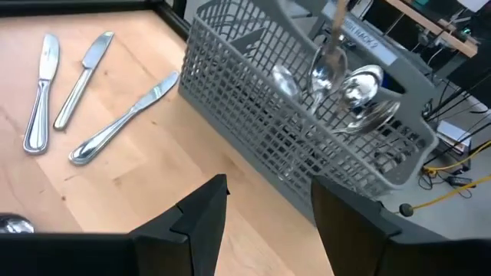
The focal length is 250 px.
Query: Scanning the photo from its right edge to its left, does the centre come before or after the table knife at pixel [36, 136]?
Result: Before.
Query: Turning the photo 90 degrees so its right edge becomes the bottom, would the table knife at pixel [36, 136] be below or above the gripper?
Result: Above.
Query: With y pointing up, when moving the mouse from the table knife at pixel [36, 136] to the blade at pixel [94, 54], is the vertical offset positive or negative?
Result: Positive.
